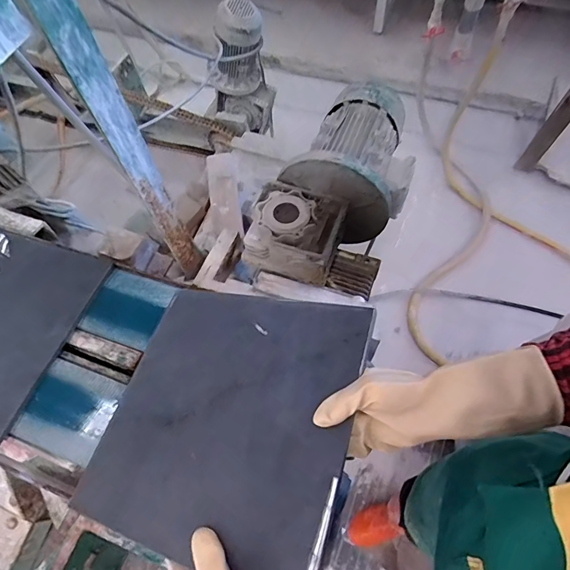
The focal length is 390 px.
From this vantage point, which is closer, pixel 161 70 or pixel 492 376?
pixel 492 376

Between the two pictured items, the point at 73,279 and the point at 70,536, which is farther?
the point at 73,279

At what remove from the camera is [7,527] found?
80.4 centimetres

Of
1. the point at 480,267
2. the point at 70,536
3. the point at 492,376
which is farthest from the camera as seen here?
the point at 480,267

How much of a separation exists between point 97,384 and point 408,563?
98.3 centimetres

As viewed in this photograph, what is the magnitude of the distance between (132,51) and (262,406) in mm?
2113

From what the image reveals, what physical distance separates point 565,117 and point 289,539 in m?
1.89

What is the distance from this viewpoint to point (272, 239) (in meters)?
0.58

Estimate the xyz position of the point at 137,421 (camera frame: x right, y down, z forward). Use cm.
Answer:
(-18.0, 16.6, 47.4)

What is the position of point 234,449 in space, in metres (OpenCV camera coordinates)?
(-0.055, 0.179, 0.425)

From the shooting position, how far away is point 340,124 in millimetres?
652

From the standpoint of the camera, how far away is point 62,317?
619 millimetres

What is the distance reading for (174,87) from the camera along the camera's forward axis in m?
2.02

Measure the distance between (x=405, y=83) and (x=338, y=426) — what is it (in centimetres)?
220.6

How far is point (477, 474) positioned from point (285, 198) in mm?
440

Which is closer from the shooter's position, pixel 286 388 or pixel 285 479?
pixel 285 479

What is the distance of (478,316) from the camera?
4.852ft

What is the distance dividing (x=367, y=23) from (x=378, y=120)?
1883mm

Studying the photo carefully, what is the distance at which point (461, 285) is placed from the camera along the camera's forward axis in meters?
1.74

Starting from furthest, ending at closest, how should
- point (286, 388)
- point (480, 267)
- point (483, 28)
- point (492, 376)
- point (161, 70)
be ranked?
point (161, 70)
point (480, 267)
point (483, 28)
point (286, 388)
point (492, 376)

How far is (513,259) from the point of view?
1.62 m

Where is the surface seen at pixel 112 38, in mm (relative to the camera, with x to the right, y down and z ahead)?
(-840, -1204, 1894)

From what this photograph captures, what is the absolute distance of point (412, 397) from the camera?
383mm
